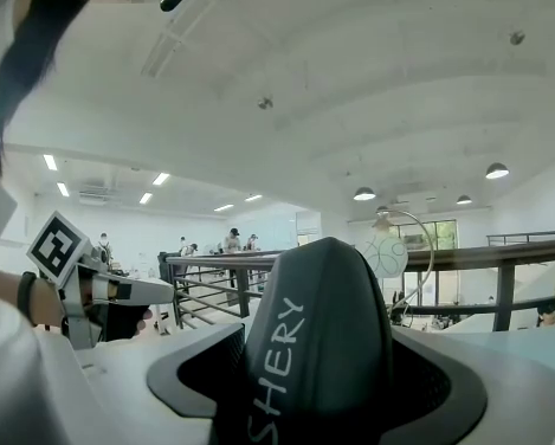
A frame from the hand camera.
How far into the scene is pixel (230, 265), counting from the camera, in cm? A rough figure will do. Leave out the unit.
122
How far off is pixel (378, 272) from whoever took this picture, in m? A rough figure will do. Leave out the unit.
0.38
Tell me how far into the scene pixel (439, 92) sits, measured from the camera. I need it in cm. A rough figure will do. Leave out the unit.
191
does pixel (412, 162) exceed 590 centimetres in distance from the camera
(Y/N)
N.
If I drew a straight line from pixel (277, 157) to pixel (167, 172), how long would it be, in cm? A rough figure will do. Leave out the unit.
220
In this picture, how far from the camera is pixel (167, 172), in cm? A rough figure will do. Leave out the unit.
245
